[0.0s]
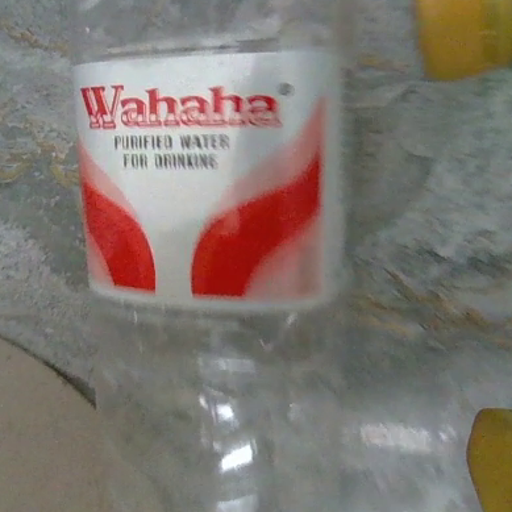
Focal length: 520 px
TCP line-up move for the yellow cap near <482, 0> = Right 0.045 m / up 0.072 m.
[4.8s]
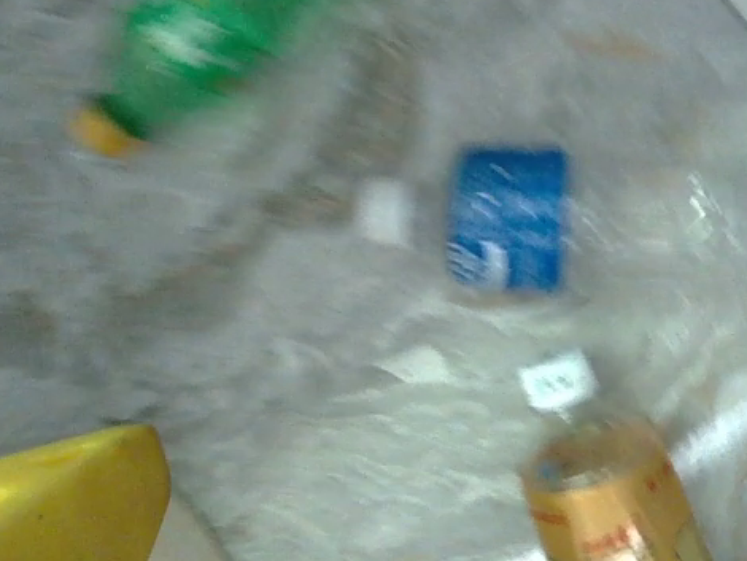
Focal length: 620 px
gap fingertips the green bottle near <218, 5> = 0.246 m.
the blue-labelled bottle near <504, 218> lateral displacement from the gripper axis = Right 0.015 m.
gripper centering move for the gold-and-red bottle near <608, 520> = Right 0.054 m / down 0.135 m.
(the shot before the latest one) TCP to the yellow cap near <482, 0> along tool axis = 0.030 m.
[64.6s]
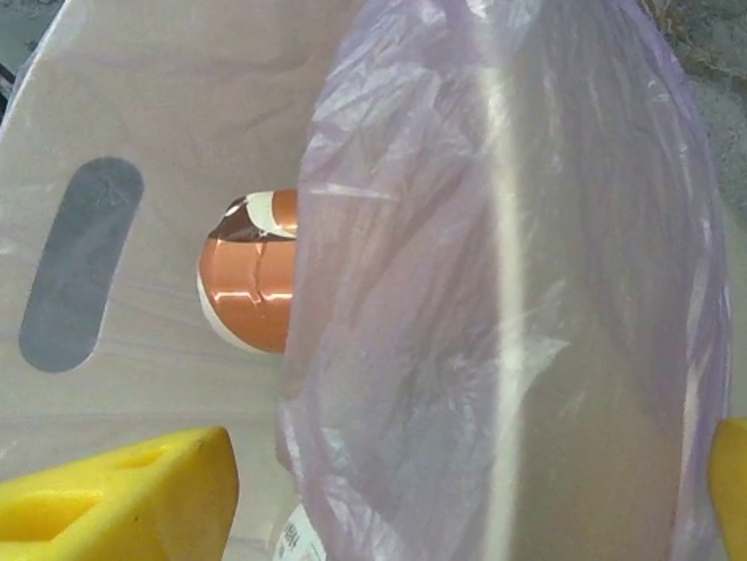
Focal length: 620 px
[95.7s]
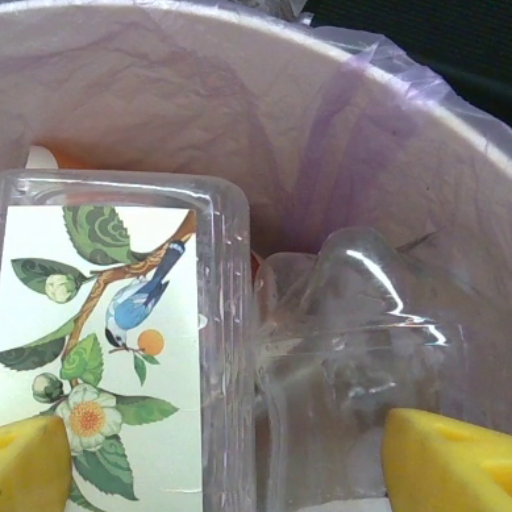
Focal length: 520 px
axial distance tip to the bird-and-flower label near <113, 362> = 0.006 m.
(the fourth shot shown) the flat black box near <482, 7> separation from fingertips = 0.402 m.
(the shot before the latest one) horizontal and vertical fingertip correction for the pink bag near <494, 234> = Right 0.002 m / up 0.045 m.
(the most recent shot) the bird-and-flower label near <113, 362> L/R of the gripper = Left.
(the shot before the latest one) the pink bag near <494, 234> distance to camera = 0.060 m.
